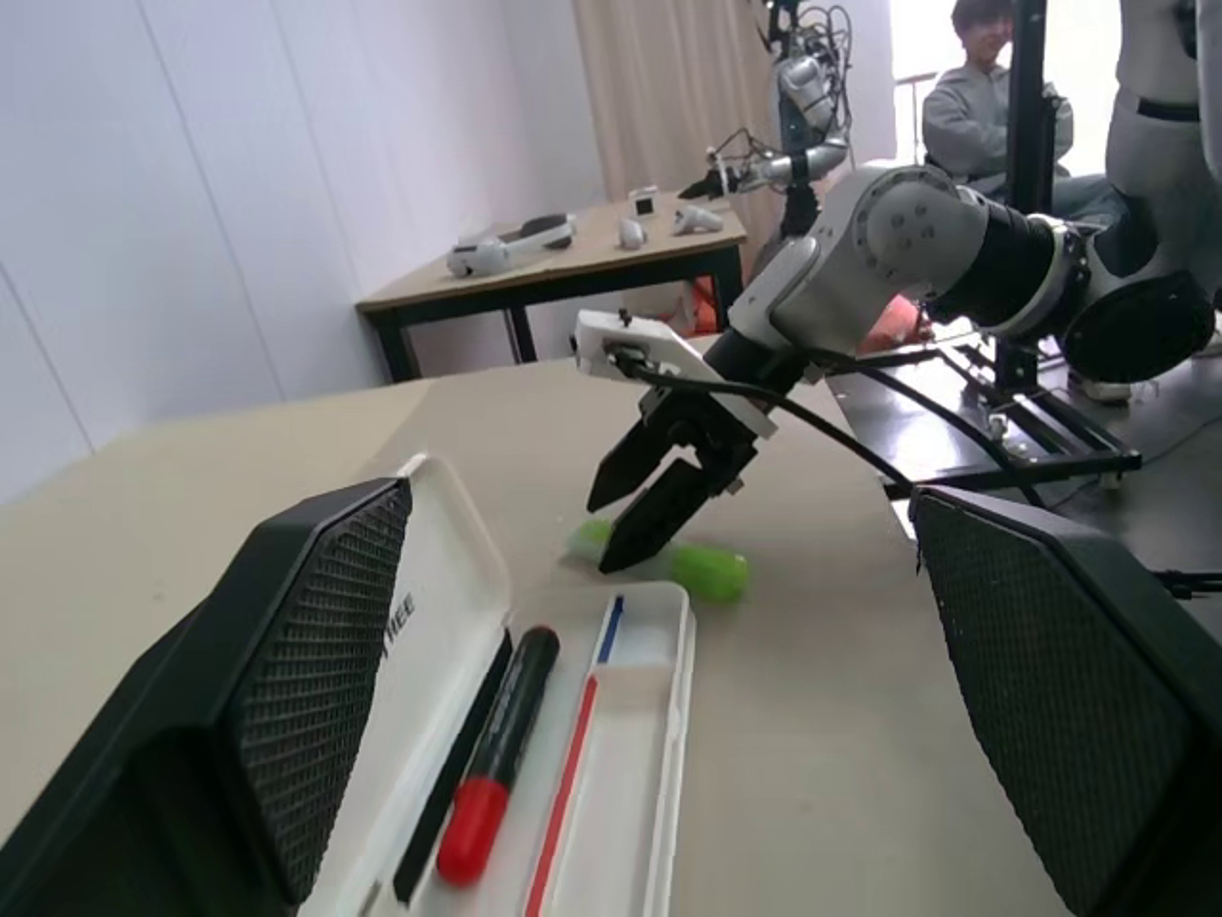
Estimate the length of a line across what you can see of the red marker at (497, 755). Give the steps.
Physical span: about 1.6 cm
Edges: (476, 748), (519, 763)
Span in the image = sqrt((519 - 476)^2 + (763 - 748)^2) = 46 px
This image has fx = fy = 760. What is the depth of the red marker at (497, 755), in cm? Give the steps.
Distance = focal length * physical span / span in the image = 760 * 1.6 / 46 = 26.4 cm
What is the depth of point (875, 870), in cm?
20.9
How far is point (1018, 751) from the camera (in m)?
0.078
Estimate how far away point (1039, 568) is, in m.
0.073
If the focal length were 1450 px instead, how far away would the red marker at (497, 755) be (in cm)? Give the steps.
Distance = focal length * physical span / span in the image = 1450 * 1.6 / 46 = 50.4 cm
